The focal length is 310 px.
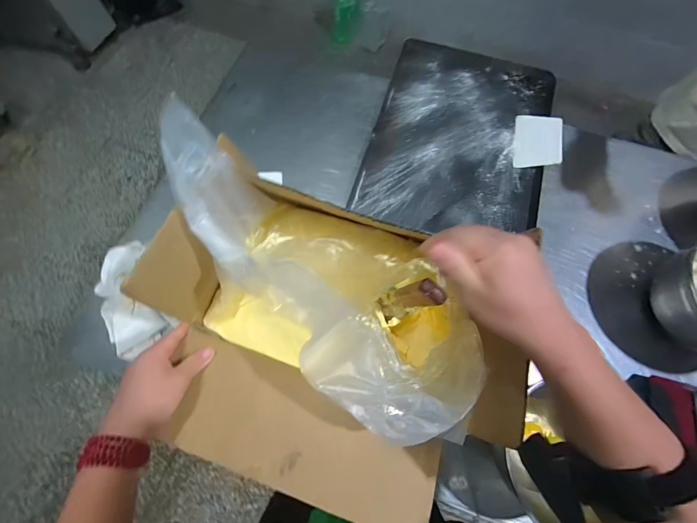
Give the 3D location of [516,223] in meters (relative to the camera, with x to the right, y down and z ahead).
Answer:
(0.359, -0.082, 0.654)

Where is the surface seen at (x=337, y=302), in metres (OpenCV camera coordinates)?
(-0.013, 0.048, 0.360)

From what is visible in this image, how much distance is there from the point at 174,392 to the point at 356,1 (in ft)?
6.629

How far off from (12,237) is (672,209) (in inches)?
95.69

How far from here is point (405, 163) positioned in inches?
27.73

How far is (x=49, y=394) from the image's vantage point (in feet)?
3.981

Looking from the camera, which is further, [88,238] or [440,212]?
[88,238]

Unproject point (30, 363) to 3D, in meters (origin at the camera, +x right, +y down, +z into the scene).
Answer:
(-1.338, 0.428, 1.291)

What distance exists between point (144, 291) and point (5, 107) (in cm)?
215.8

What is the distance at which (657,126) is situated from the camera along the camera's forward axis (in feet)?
2.423

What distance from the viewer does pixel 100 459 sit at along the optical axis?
28.7 cm

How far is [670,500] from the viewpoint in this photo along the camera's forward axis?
0.710 feet

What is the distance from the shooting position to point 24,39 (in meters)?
1.692

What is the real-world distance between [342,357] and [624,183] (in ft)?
2.645

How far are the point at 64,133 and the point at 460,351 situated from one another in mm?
2224

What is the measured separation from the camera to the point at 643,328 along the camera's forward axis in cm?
61.2

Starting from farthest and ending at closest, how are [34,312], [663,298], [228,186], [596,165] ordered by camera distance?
[34,312]
[596,165]
[663,298]
[228,186]

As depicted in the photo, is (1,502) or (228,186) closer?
(228,186)

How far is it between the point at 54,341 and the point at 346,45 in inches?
81.76

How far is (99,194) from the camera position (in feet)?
4.998

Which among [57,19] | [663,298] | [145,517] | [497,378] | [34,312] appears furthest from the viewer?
[57,19]

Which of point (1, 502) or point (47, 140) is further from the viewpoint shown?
point (47, 140)

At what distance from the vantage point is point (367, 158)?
703 millimetres
